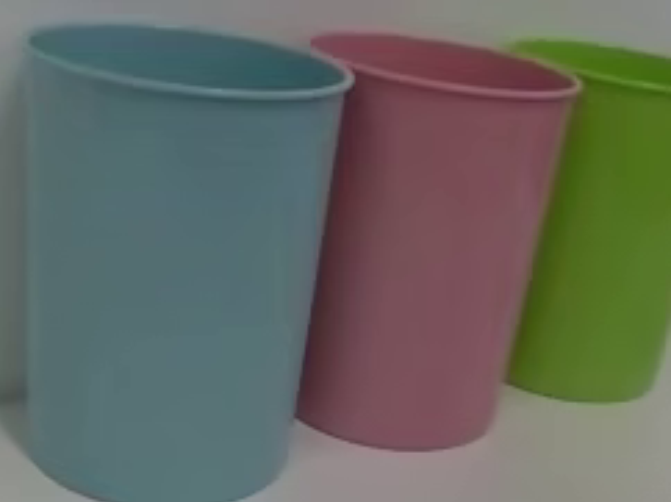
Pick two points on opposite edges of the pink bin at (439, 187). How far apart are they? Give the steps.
Real span ≈ 24.6 cm
Edges: (429, 447), (447, 42)
Apparent span = √((447 − 429)² + (447 − 42)²) = 405 px
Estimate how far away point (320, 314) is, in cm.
61.6
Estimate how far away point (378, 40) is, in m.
0.653
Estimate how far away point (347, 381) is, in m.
0.619
